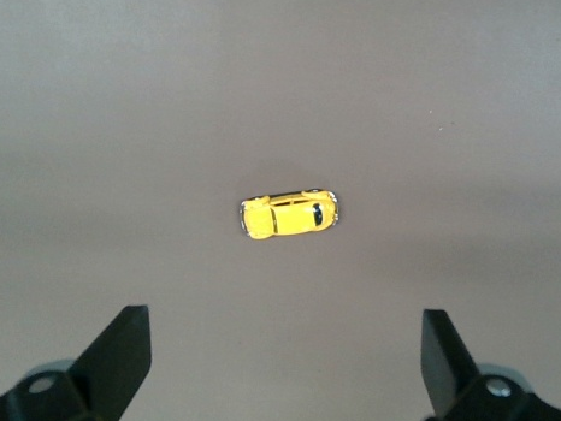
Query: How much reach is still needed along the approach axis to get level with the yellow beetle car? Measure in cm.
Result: The yellow beetle car lies ahead of the gripper tips, along the gripper axis, by 35.3 cm.
